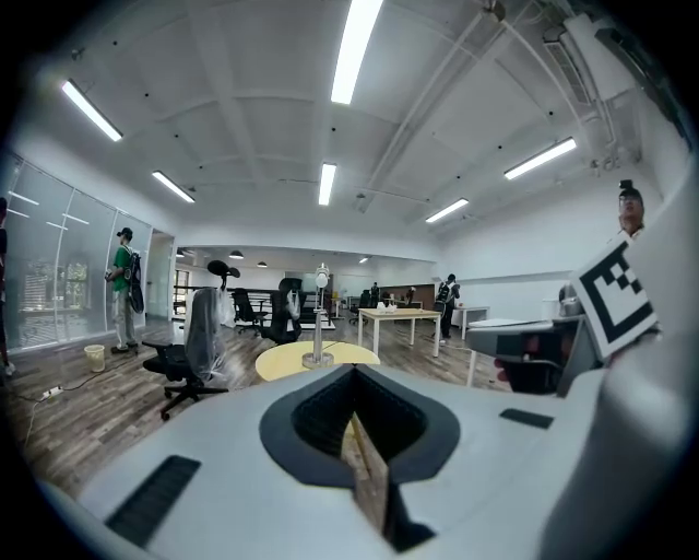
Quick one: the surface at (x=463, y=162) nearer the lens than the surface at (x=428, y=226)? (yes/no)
yes
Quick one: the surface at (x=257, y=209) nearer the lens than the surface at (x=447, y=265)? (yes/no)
yes
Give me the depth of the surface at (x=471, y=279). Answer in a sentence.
Looking through the camera, the surface at (x=471, y=279) is about 4.03 meters away.
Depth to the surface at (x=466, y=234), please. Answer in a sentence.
The surface at (x=466, y=234) appears at a camera distance of 4.11 meters.
